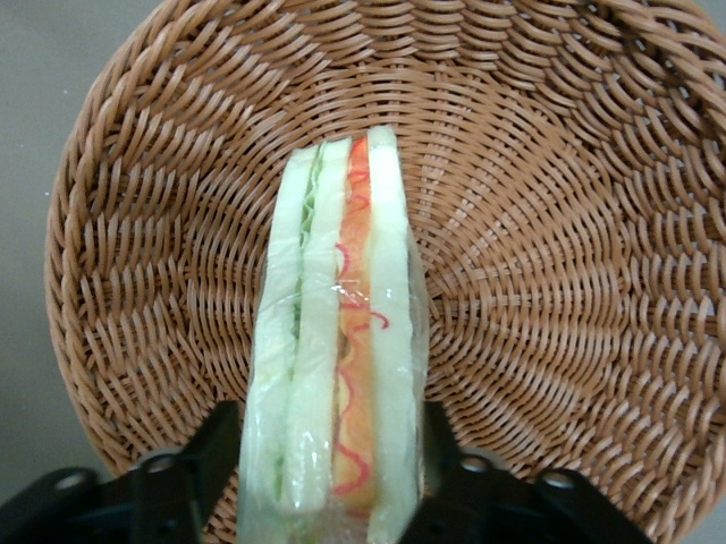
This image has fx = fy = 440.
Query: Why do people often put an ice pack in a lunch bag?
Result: It keeps the food cool so that it stays fresh and safe to eat for longer.
Query: distance between the point at (581,108) and the sandwich near (335,341)? Round it.
Result: They're about 14 cm apart.
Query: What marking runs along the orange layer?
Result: A wavy red line
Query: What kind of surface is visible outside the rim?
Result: It is a plain, smooth grey surface.
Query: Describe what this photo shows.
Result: A wrapped item that looks like a sandwich, with pale layers and green and orange fillings, is seen above a round brown wicker basket. Black gripper fingers reach in from the bottom on either side of it. A plain grey surface shows around the basket.
Query: The point at (79,364) vs the sandwich near (335,341): is the first one nearer the camera?
Result: No
Query: I want to know how far the point at (288,414) is from the camera. Round it.
Result: The depth is 12 cm.
Query: I need to know: is the point at (357,365) over 20 cm from the camera?
Result: No
